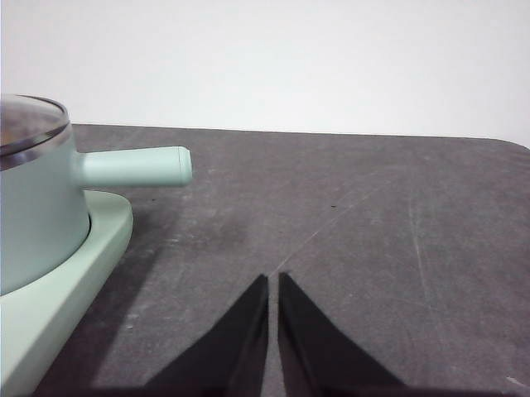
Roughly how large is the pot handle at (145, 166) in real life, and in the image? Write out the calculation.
Actual span ≈ 8.1 cm
Endpoints: (74, 167), (190, 166)
Span in the image = sqrt((190 - 74)^2 + (167 - 166)^2) = 116 px
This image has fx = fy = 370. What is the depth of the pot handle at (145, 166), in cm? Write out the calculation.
Distance = focal length * actual span / span in the image = 370 * 8.1 / 116 = 25.8 cm
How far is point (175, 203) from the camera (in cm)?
46.4
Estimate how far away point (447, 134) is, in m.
0.725
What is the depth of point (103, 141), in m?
0.652
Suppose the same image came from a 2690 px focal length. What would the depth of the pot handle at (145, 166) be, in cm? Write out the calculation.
Distance = focal length * actual span / span in the image = 2690 * 8.1 / 116 = 187.8 cm
